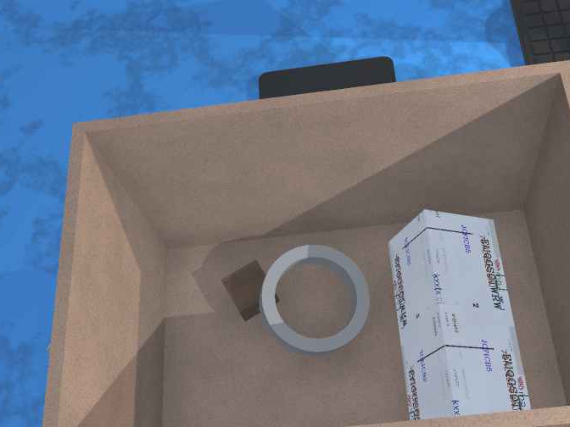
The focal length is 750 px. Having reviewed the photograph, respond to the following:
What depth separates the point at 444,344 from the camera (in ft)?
1.938

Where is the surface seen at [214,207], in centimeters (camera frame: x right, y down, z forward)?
(-6.6, -0.5, 70.3)

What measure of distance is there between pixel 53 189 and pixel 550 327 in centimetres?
53.6

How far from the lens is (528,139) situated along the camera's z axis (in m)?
0.623

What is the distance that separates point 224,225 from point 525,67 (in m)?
0.323

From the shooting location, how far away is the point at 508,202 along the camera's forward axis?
722 mm

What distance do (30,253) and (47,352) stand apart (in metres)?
0.122

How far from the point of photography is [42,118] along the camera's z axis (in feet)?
2.904

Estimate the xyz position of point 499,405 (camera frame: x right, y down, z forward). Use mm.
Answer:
(167, 150, 583)

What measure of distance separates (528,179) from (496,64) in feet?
0.634

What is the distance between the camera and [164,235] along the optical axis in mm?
747

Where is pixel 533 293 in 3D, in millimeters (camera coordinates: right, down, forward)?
(232, 75, 694)

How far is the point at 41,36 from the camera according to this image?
3.103 feet

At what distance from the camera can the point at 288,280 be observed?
739 mm

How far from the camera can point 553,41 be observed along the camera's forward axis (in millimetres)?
804

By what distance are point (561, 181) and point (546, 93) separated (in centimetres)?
6.9

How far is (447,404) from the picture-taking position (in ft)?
1.892
